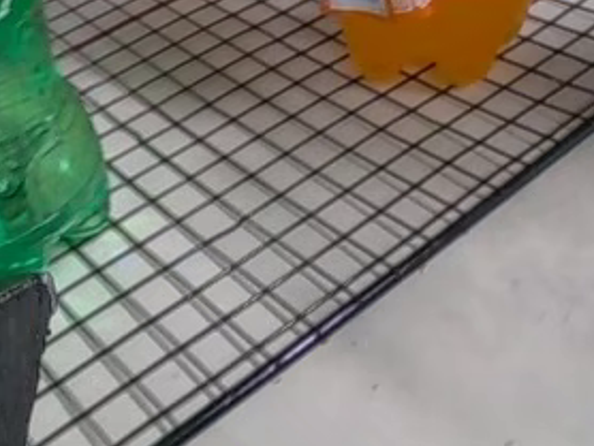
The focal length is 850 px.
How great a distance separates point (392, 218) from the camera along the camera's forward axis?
0.232m

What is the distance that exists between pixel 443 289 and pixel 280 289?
0.042 meters

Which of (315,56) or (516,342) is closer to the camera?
(516,342)

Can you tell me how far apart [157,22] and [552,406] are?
8.57 inches

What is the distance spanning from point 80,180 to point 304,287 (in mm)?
67

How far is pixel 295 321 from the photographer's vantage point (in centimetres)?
21.0

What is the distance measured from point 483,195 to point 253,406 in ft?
0.290

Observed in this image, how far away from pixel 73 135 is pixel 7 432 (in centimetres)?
14.5

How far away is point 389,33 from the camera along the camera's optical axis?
0.859 feet

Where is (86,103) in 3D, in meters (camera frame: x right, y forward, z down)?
(-0.074, 0.296, -0.042)

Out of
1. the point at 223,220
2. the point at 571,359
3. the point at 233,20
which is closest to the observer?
the point at 571,359

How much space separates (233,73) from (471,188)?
0.334 feet

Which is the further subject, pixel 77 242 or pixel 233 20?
pixel 233 20

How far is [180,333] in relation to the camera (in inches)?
8.42

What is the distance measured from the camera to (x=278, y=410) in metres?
0.190

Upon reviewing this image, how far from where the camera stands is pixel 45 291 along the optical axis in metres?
0.102

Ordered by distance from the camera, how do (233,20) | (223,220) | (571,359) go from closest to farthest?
(571,359) → (223,220) → (233,20)

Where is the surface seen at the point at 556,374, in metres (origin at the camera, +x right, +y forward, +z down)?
(0.056, 0.185, 0.033)

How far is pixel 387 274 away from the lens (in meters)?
0.214

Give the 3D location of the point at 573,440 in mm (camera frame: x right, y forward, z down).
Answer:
(56, 172, 45)

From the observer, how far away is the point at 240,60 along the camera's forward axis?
30.2 cm

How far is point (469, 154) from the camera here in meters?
0.247
